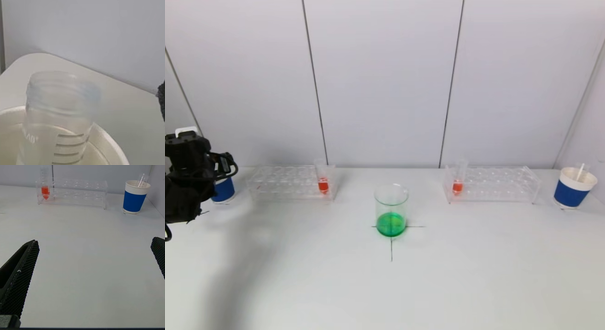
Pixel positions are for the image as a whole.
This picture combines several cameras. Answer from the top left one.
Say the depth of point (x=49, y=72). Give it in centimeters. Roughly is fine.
34
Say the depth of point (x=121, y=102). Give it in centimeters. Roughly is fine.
33
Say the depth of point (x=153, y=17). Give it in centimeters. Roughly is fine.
29
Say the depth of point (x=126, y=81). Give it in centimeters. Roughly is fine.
34
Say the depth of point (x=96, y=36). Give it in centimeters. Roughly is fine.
32
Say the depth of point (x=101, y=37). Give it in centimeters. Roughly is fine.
32
